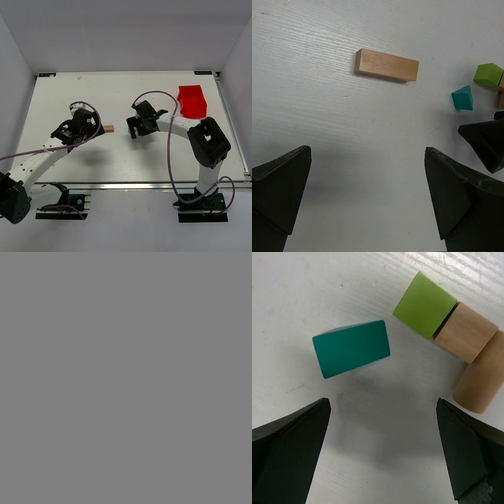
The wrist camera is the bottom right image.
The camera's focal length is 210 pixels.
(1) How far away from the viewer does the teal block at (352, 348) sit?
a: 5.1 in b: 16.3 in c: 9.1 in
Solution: a: 5.1 in
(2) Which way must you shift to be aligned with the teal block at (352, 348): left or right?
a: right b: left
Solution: b: left
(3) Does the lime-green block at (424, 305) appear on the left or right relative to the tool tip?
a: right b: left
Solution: a: right
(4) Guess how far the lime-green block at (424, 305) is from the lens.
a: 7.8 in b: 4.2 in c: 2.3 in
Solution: b: 4.2 in
